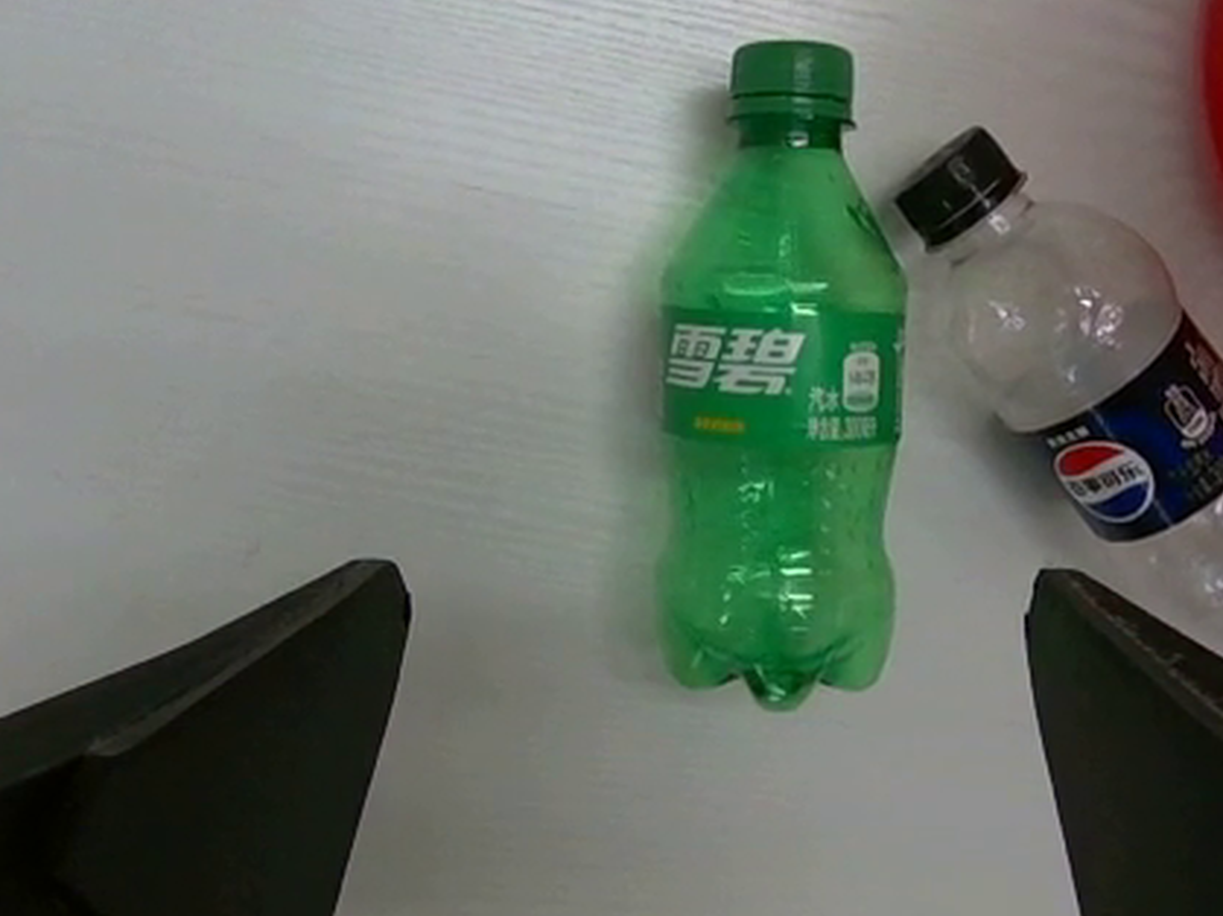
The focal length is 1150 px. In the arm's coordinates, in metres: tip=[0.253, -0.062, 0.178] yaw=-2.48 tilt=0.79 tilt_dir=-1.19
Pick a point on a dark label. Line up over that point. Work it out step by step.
Dark label: pixel (1171, 439)
Where the gripper would land: (571, 443)
Offset right in the image: about 0.144 m
Offset up in the image: about 0.004 m
Image right, in the arm's axes = (cos(yaw), sin(yaw)) = (cos(-2.48), sin(-2.48)) = (-0.789, -0.614)
Image up, in the arm's axes = (-sin(yaw), cos(yaw)) = (0.614, -0.789)
Move = offset right * image right + offset up * image up = 0.144 * (-0.789, -0.614) + 0.004 * (0.614, -0.789) = (-0.111, -0.092) m
Target = tip + move = (0.253, -0.062) + (-0.111, -0.092) = (0.142, -0.154) m
Distance to move = sqrt((-0.111)^2 + (-0.092)^2) = 0.144 m
Lined up before the move (within 0.02 m)? 0.144 >= 0.02, so no
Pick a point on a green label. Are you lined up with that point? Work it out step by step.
Green label: pixel (809, 377)
Where the gripper would land: (571, 443)
Offset right in the image: about 0.047 m
Offset up in the image: about 0.022 m
Image right, in the arm's axes = (cos(yaw), sin(yaw)) = (cos(-2.48), sin(-2.48)) = (-0.789, -0.614)
Image up, in the arm's axes = (-sin(yaw), cos(yaw)) = (0.614, -0.789)
Move = offset right * image right + offset up * image up = 0.047 * (-0.789, -0.614) + 0.022 * (0.614, -0.789) = (-0.024, -0.046) m
Target = tip + move = (0.253, -0.062) + (-0.024, -0.046) = (0.229, -0.108) m
Distance to move = sqrt((-0.024)^2 + (-0.046)^2) = 0.052 m
Lined up (within 0.02 m)? 0.052 >= 0.02, so no
